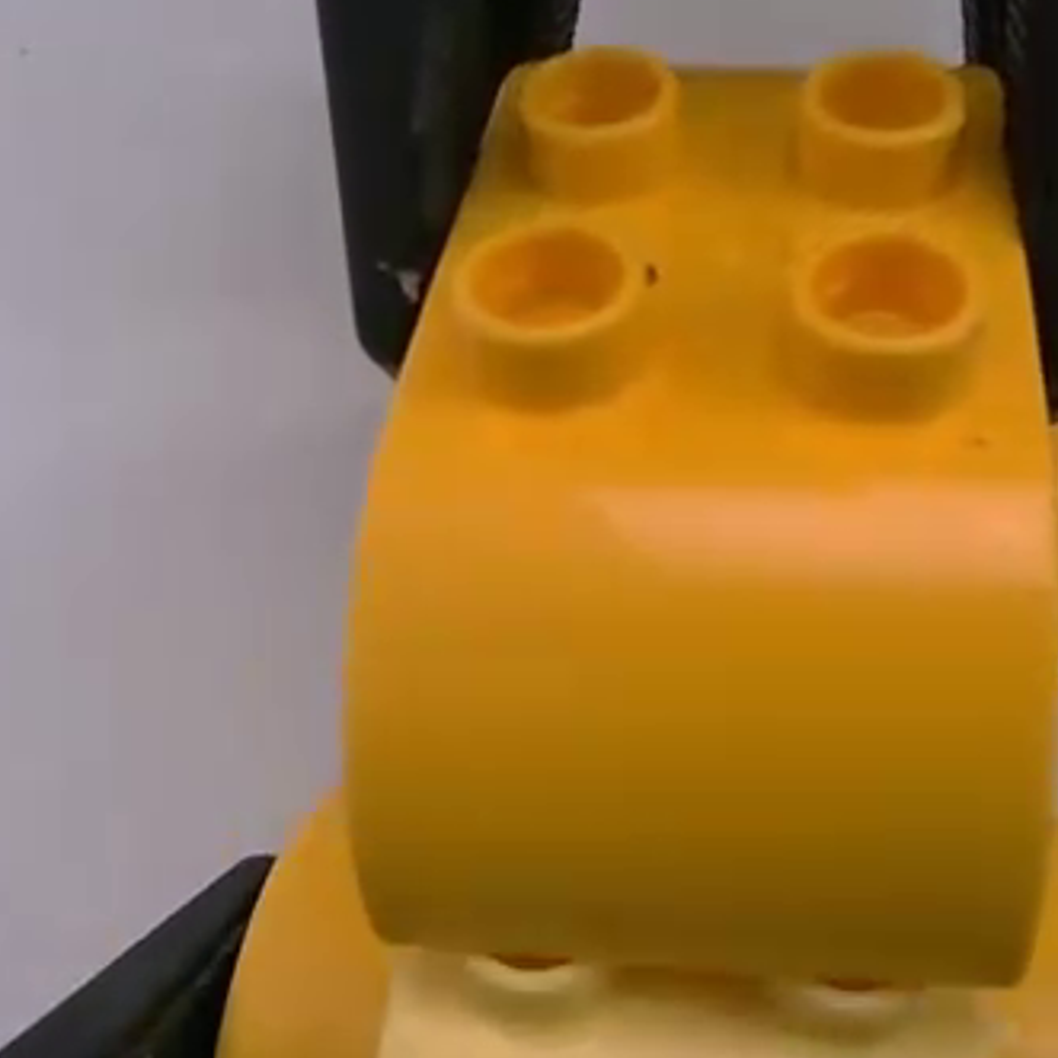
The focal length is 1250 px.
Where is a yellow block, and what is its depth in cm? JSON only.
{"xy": [707, 631], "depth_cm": 6.1}
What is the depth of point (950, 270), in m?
0.067
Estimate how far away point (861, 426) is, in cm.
6.5
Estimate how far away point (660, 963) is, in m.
0.067
